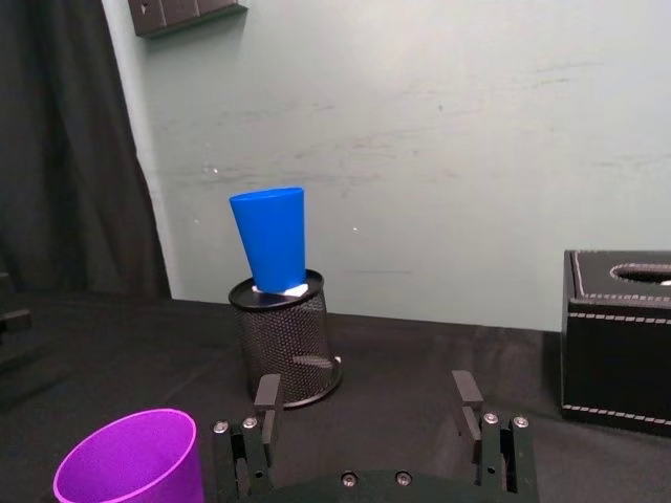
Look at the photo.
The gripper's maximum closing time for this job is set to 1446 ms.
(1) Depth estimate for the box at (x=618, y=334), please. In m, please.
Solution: About 0.265 m
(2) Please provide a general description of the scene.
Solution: A dark cloth-covered surface stands before a pale wall, with a dark curtain on the left. A blue cup rests on top of a black mesh holder, a purple cup is in the left foreground, and a black box with an opening in its top is on the right. The black fingers of a gripper are visible at the bottom of the view.
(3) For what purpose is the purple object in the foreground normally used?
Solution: It is a cup, which is normally used for holding drinks.
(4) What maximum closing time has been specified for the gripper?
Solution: The specified maximum closing time for the gripper is 1446 ms.
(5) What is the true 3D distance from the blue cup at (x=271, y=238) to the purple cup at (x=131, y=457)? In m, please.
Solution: About 0.172 m
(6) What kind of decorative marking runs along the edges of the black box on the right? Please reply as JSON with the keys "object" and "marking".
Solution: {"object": "black box", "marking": "light-coloured stitching"}
